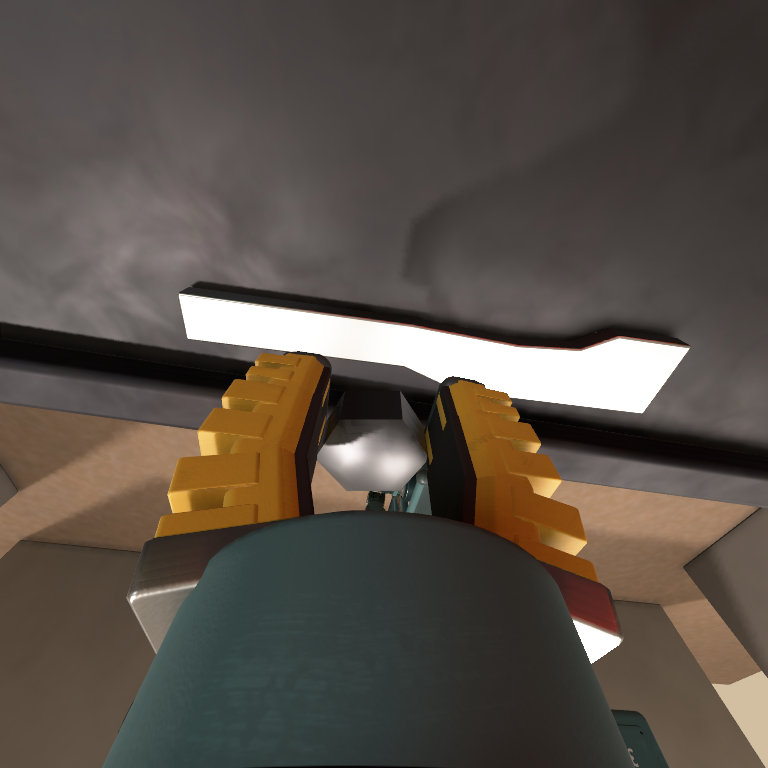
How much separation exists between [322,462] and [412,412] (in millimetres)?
40

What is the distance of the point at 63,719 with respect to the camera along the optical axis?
1.225 meters

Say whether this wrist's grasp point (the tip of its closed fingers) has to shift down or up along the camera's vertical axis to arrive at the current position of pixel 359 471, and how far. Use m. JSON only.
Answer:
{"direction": "down", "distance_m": 0.020}

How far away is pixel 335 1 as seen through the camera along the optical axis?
0.133 meters

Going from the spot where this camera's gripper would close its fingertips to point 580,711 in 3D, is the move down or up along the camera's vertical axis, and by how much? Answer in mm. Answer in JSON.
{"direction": "down", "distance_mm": 22}

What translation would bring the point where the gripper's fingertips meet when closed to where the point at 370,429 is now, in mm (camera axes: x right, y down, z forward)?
(-3, 4, -6)

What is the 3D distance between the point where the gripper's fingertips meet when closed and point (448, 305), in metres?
0.114

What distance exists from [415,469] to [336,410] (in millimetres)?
38

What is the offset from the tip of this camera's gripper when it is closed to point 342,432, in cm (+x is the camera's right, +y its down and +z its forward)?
(-1.3, 0.5, -0.5)

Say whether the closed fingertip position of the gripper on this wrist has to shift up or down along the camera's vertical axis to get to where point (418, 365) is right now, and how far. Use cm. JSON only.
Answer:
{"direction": "up", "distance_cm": 2.4}

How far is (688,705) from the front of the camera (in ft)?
5.341

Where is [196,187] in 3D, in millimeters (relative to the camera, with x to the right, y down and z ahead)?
(-100, -104, 169)

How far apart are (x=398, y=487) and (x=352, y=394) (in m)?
0.042

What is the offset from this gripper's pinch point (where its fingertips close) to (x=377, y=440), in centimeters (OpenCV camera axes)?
(-0.1, 0.8, -0.6)

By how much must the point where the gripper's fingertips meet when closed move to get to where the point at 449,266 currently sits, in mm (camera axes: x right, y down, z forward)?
(41, -82, 72)

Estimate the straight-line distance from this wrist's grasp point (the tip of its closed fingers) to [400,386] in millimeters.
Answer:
120

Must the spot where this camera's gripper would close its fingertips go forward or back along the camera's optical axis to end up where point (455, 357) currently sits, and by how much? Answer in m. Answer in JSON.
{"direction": "forward", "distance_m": 0.090}

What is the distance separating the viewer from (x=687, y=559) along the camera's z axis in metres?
1.777

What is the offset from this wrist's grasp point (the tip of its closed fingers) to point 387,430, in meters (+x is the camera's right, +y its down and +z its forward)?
(0.003, 0.004, -0.006)

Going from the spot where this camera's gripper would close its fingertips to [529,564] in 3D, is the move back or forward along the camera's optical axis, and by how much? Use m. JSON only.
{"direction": "back", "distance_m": 0.071}
